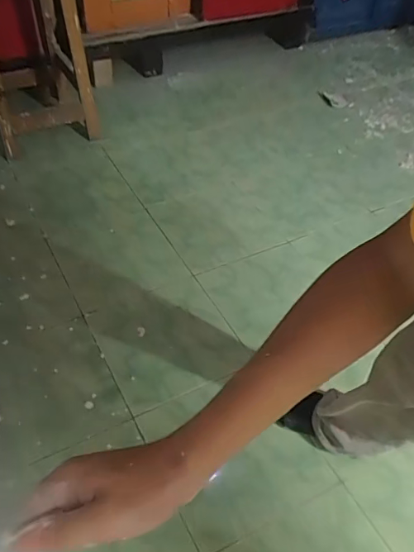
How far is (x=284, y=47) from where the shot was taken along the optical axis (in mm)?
2287

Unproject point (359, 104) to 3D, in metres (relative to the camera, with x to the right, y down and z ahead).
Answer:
(0.601, -0.672, 1.985)

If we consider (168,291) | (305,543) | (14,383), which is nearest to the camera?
(305,543)

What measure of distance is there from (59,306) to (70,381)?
0.210 m

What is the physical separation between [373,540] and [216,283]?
66.1 cm

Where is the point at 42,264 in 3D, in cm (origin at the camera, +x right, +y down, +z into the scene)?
(-43.2, -2.8, 124.2)

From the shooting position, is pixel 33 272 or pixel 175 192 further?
pixel 175 192

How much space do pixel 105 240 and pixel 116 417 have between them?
0.563 m

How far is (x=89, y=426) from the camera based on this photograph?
3.073ft

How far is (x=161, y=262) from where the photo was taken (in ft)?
4.232

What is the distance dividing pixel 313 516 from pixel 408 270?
2.103ft

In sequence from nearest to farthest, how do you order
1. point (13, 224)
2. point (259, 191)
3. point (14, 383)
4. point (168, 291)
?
point (14, 383), point (168, 291), point (13, 224), point (259, 191)

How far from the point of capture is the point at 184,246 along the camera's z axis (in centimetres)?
132.5

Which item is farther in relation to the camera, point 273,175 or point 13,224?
point 273,175

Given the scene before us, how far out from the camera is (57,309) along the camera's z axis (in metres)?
1.150

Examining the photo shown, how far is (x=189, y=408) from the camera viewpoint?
986 millimetres

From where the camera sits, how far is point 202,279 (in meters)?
1.235

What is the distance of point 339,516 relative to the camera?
84.6 cm

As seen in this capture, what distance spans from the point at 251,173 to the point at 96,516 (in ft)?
4.553

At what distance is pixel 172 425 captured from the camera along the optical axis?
3.137 feet

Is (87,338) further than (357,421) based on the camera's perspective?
Yes

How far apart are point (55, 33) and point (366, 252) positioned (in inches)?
65.69

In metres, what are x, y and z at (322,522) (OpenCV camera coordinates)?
(0.208, 0.444, 0.835)
